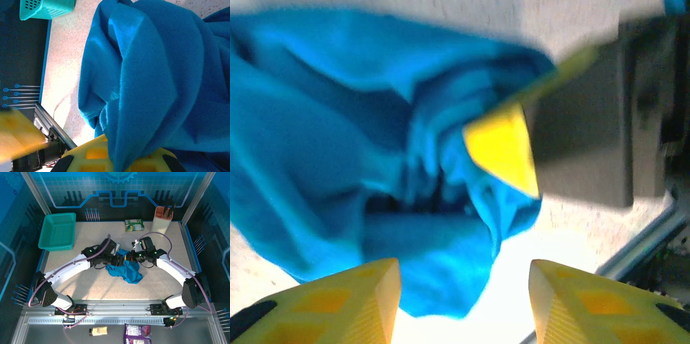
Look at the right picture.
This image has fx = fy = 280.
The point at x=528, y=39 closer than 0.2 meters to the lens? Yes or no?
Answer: No
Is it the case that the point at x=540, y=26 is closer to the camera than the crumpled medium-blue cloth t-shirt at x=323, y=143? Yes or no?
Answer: No
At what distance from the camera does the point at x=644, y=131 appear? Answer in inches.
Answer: 4 inches
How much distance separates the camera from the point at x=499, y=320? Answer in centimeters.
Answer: 30 centimeters
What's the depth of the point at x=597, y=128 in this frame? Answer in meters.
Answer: 0.09 meters
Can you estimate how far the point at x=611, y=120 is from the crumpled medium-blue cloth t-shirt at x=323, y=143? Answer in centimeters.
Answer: 13 centimeters
